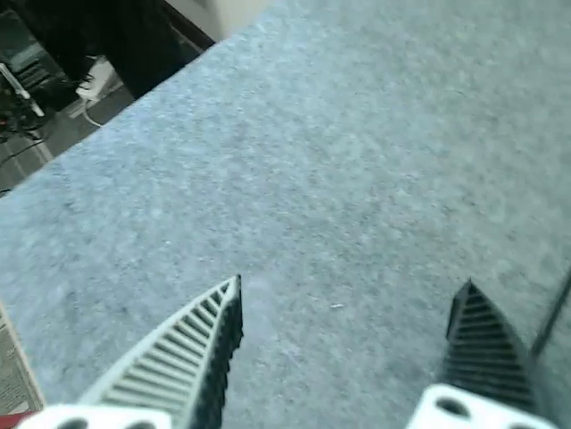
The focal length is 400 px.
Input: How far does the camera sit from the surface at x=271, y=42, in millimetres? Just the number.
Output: 385
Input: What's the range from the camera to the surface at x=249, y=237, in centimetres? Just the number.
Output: 30.8
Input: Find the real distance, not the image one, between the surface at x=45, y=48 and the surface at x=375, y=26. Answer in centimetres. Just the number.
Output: 131.8
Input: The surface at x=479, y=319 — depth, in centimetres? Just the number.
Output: 10.0
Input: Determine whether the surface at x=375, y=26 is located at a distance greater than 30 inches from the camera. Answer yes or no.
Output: No
